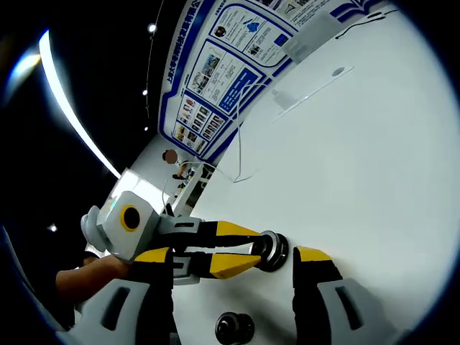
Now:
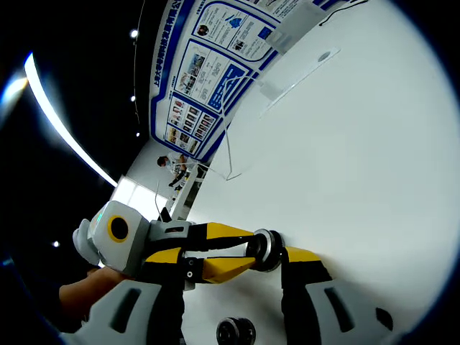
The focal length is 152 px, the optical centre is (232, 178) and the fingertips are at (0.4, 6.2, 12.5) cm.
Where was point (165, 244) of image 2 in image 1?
[172, 238]
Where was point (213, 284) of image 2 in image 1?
[217, 280]
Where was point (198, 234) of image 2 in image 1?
[207, 231]
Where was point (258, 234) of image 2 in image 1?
[264, 235]
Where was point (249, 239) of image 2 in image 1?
[256, 239]
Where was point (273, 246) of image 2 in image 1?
[278, 247]
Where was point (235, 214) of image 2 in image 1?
[241, 215]
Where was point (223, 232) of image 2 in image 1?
[233, 230]
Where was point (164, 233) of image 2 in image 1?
[173, 228]
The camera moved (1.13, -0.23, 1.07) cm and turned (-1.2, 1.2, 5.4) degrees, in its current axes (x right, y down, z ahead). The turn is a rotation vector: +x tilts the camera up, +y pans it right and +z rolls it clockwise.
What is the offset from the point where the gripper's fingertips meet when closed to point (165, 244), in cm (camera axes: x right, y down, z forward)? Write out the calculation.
Same point in image 1: (172, 238)
Lens distortion: too large to triangulate
Estimated depth ≈ 14.5 cm
Right of the camera ≈ -7.4 cm
Down from the camera ≈ 7.2 cm
From the fingertips = (right, down, depth) − fingertips = (-7.4, 7.2, 14.5) − (0.4, 6.2, 12.5) = (-7.8, 1.0, 2.0) cm
Would the fingertips close on that exact spot? no
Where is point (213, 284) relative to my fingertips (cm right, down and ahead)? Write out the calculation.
Same point in image 1: (217, 280)
Lens distortion: significant, but it mostly cancels in the depth
With the camera's turn undone = (217, 280) rotated by (1.2, -1.2, -5.4) degrees = (223, 277)
Disparity in x = 223 − 213 = 10 px
Pixels from centre = 223 − 232 = -9 px
Depth = (focal length × move right − pixels from centre × move ahead) / disparity = (152 × 1.13 − (-9) × 1.07) / 10 = (171.76 − (-9.63)) / 10 = 181.39 / 10 = 18.1 cm
Right of the camera ≈ -2.9 cm
Down from the camera ≈ 15.5 cm
From the fingertips = (right, down, depth) − fingertips = (-2.9, 15.5, 18.1) − (0.4, 6.2, 12.5) = (-3.3, 9.3, 5.6) cm
Would the fingertips close on that exact spot? no
